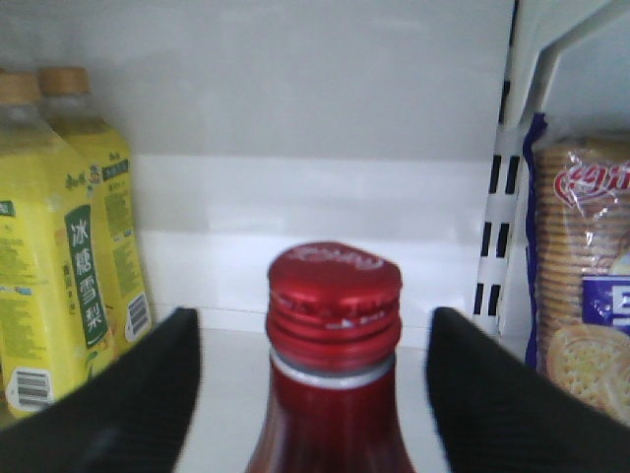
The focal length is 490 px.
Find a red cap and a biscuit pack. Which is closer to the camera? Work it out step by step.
Red cap: at (335, 290), depth: about 8.6 cm
Biscuit pack: at (586, 286), depth: about 26.1 cm
Compare the depths: 8.6 < 26.1
Answer: red cap
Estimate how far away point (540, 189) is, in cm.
27.6
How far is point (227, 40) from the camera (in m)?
0.331
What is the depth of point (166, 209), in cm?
38.4
